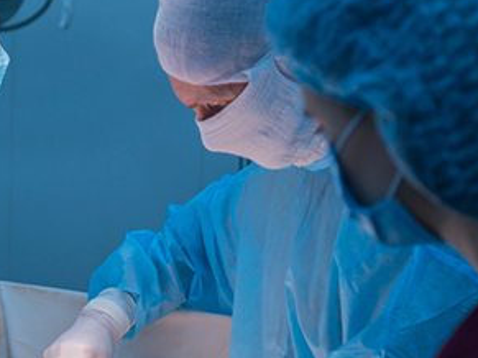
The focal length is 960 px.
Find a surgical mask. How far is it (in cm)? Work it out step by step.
Location: (385, 209)
Edges: (337, 142), (409, 245)
Span in pixels = sqrt((409 - 337)^2 + (245 - 142)^2) = 126 px
Real span ≈ 10.2 cm
Depth = focal length * real span / span in pixels = 960 * 10.2 / 126 = 77.7 cm
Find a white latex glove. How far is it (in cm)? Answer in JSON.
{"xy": [86, 355], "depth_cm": 137.0}
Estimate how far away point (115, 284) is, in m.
1.514
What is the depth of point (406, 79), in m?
0.711
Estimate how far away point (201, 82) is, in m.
1.124
